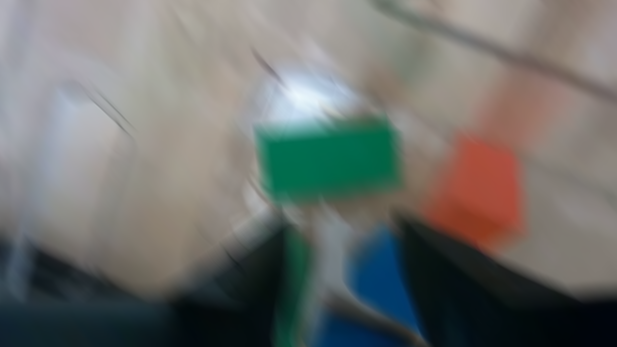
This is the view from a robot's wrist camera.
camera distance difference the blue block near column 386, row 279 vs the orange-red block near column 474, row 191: 2.6 centimeters
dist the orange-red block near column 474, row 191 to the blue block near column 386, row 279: 6.2 centimeters
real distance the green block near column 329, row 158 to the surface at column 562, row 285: 14.4 centimeters
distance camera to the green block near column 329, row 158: 14.4 centimeters
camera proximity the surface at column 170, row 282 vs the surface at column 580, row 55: the surface at column 580, row 55
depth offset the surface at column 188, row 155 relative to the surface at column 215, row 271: 10.8 centimeters
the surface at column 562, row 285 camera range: 16.5 centimeters
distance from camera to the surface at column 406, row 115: 16.0 centimeters
